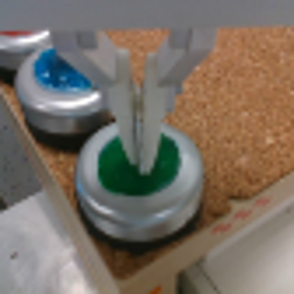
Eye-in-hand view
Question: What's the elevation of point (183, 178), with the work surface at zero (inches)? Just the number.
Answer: 1.3

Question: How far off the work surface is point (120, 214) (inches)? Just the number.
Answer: 1.2

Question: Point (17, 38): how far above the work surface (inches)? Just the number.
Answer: 1.4

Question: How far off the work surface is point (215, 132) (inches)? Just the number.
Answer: 0.0

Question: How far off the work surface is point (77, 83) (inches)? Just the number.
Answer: 1.6

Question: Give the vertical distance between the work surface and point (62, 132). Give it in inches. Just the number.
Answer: 0.8

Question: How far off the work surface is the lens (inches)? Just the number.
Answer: 7.3

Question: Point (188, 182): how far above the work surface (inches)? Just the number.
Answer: 1.3

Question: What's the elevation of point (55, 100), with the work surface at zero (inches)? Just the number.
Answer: 1.5

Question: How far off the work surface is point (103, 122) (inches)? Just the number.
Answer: 0.9

